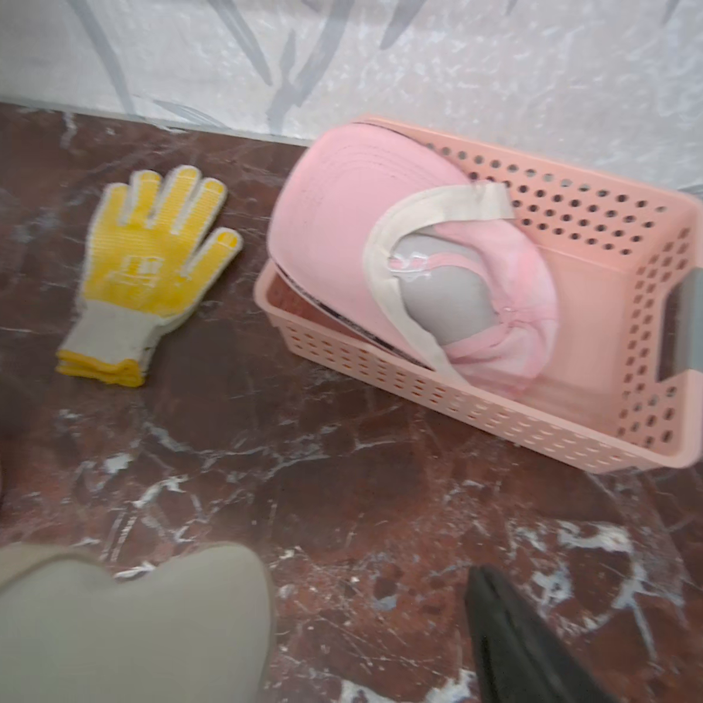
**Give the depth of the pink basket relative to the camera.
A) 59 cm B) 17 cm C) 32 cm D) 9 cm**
C

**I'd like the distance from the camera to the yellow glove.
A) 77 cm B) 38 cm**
B

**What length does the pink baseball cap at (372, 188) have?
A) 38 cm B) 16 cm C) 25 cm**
C

